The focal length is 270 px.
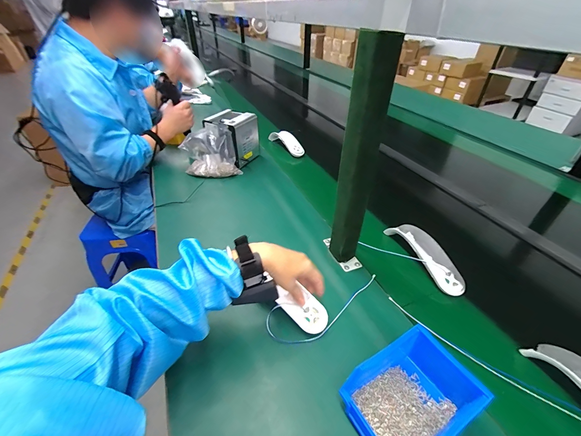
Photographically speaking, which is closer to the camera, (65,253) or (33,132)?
(33,132)

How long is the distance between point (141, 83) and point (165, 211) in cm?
94.4

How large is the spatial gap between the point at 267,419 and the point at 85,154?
0.80 meters

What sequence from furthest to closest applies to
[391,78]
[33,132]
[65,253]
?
[65,253], [33,132], [391,78]

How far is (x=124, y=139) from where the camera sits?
79.0 centimetres

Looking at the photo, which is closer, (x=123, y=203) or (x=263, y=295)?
(x=263, y=295)

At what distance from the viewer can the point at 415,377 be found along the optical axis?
385 mm

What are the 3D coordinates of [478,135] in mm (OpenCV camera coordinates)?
(1266, -557, 1814)

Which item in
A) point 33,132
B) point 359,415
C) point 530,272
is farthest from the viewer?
point 530,272

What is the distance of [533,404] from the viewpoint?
1.597ft

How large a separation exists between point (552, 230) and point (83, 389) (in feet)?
4.32

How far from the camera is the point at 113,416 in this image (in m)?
0.21

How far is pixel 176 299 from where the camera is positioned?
1.095ft

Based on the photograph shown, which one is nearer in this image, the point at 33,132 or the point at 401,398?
the point at 401,398

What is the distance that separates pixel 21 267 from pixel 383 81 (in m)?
1.91

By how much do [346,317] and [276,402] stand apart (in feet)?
0.57

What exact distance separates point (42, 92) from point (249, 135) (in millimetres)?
532

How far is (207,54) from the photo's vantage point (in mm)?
2226

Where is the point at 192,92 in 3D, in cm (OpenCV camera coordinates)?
(-54.8, -69.7, 150.1)

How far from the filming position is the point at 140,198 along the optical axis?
0.95 meters

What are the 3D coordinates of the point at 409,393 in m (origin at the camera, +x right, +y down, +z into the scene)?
(0.163, 0.240, 0.368)

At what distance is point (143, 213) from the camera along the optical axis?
970 mm

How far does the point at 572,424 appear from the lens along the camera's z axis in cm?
43.5
